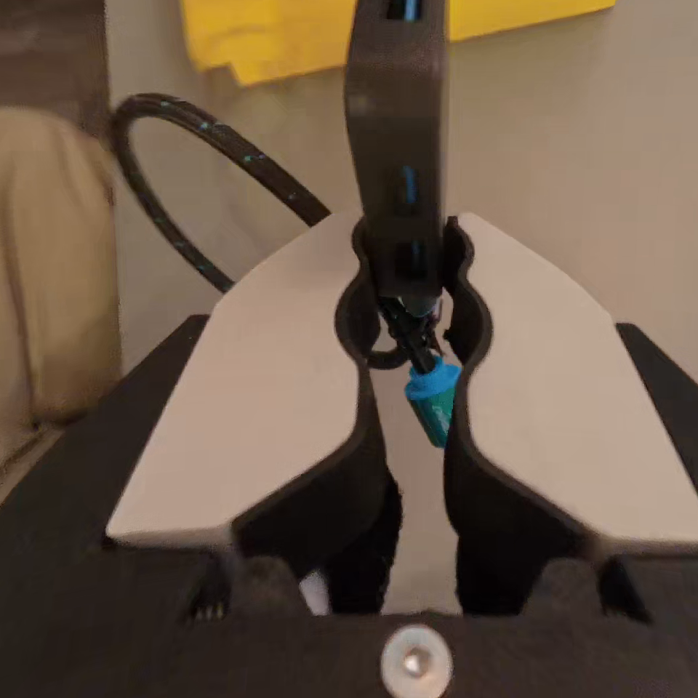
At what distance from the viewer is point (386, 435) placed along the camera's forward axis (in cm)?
30.5

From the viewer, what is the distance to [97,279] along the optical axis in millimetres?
391

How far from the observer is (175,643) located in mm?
57

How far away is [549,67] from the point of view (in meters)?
0.35

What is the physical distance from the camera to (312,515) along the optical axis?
7.2 centimetres

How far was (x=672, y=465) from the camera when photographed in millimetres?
70

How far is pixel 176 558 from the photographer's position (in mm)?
67

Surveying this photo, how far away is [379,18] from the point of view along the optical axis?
0.242ft

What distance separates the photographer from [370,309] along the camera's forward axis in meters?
0.11
